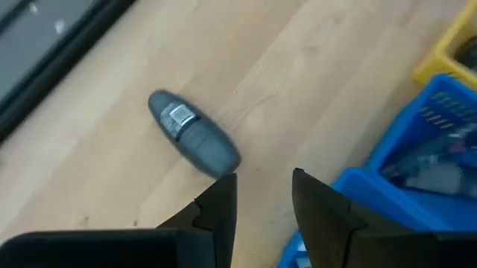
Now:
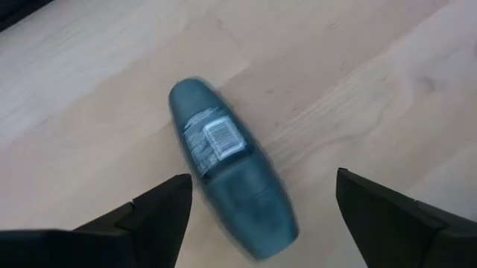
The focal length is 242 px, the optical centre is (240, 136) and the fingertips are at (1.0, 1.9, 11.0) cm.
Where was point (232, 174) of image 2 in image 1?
[189, 131]
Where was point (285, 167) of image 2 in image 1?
[233, 127]
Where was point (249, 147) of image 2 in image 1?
[197, 116]
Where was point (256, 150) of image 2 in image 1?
[203, 117]
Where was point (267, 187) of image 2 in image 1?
[212, 134]
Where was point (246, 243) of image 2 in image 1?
[208, 168]
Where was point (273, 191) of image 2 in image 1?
[217, 136]
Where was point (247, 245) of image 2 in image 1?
[209, 170]
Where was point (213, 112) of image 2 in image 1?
[173, 104]
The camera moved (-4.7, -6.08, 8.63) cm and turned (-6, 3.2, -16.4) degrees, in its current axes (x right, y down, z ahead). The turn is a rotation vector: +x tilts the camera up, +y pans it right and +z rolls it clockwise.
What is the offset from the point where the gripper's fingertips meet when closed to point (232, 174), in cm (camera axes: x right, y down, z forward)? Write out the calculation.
Match in image 1: (189, 131)
Lens distortion: small
Without the rotation = (189, 131) rotated by (6, -3.2, 16.4) degrees = (181, 89)
Parallax in y = 89 - 174 = -85 px
Pixels from centre = 89 - 136 = -47 px
Depth = (focal length · move down - pixels from centre · move ahead) / parallax = (242 · (-6.08) - (-47) · 8.63) / (-85) = (-1471.36 - (-405.61)) / (-85) = -1065.75 / (-85) = 12.5 cm
Right of the camera = (x - centre x) · depth / focal length = (232 - 240) · 12.5 / 242 = -0.4 cm
Down from the camera = (y - centre y) · depth / focal length = (174 - 136) · 12.5 / 242 = 2.0 cm
From the fingertips = (right, down, depth) - fingertips = (-0.4, 2.0, 12.5) - (1.0, 1.9, 11.0) = (-1.4, 0.1, 1.5) cm
Would closing now pinch that exact spot? maybe
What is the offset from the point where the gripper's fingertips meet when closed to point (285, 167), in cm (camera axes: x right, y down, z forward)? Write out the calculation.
Match in image 1: (233, 127)
Lens distortion: small
Without the rotation = (233, 127) rotated by (6, -3.2, 16.4) degrees = (226, 98)
Parallax in y = 98 - 167 = -69 px
Pixels from centre = 98 - 136 = -38 px
Depth = (focal length · move down - pixels from centre · move ahead) / parallax = (242 · (-6.08) - (-38) · 8.63) / (-69) = (-1471.36 - (-327.94)) / (-69) = -1143.42 / (-69) = 16.6 cm
Right of the camera = (x - centre x) · depth / focal length = (285 - 240) · 16.6 / 242 = 3.1 cm
Down from the camera = (y - centre y) · depth / focal length = (167 - 136) · 16.6 / 242 = 2.1 cm
From the fingertips = (right, down, depth) - fingertips = (3.1, 2.1, 16.6) - (1.0, 1.9, 11.0) = (2.1, 0.2, 5.6) cm
Would closing now pinch that exact spot? no
